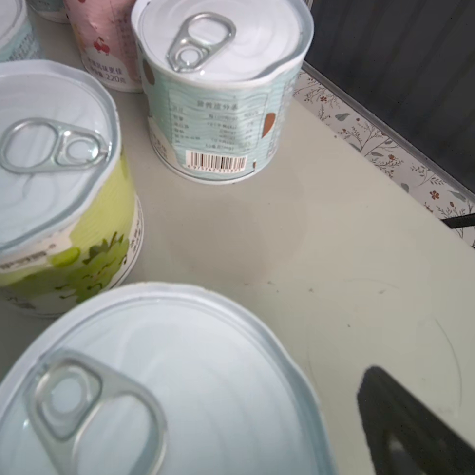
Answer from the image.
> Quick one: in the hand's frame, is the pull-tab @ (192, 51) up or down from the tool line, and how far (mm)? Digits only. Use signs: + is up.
78
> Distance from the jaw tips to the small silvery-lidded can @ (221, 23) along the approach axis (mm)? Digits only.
91
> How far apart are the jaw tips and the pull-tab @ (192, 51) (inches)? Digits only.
4.4
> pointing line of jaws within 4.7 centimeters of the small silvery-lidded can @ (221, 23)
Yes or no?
no
